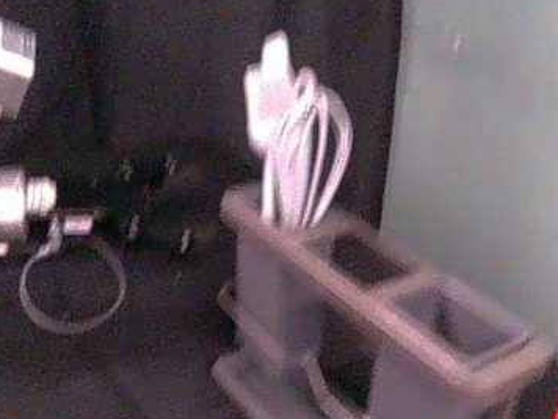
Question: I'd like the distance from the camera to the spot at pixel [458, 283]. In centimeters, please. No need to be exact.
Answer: 102 centimeters.

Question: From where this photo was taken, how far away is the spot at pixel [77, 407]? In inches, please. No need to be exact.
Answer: 18 inches.

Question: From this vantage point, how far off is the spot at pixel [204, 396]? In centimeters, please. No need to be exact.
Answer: 48 centimeters.

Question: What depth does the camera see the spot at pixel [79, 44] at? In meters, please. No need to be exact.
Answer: 0.88 meters.

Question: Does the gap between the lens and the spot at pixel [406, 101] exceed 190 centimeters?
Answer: No.

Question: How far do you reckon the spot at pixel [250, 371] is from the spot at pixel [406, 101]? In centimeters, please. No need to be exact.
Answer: 68 centimeters.

